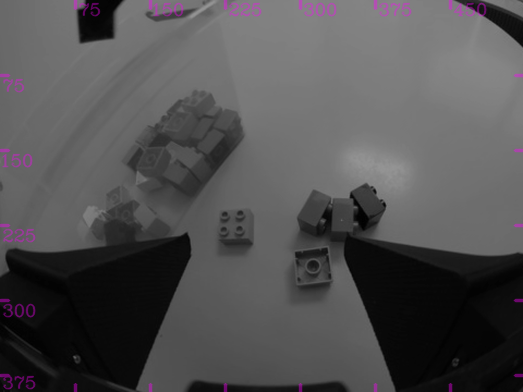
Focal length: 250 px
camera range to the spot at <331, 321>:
7.7 inches
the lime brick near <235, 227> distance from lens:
9.2 inches
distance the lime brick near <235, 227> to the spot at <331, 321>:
5.0 inches
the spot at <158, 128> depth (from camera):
7.4 inches
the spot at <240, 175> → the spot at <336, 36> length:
13.2 inches
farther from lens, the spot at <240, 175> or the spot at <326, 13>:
the spot at <326, 13>
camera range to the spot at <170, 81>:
6.8 inches
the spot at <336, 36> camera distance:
15.0 inches
